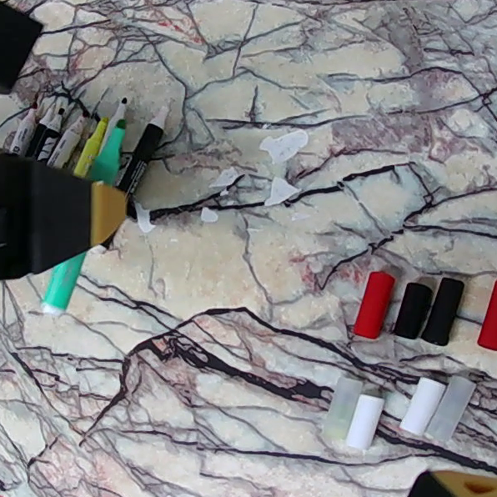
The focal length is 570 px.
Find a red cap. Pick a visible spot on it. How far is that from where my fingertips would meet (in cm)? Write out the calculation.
Where the fingertips would meet: at (193, 474), depth ≈ 9.0 cm
Red cap: at (373, 304), depth ≈ 30.5 cm
Ahead = object depth - fingertip depth = 30.5 - 9.0 = 21.5 cm
Right of the fingertips ≈ 10.8 cm
Down from the fingertips ≈ 1.4 cm
Total distance = √(ahead² + right² + down²) = √(21.5² + 10.8² + 1.4²) = 24.1 cm
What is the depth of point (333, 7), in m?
0.424
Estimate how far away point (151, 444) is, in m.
0.355
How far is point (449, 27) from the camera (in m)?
0.362
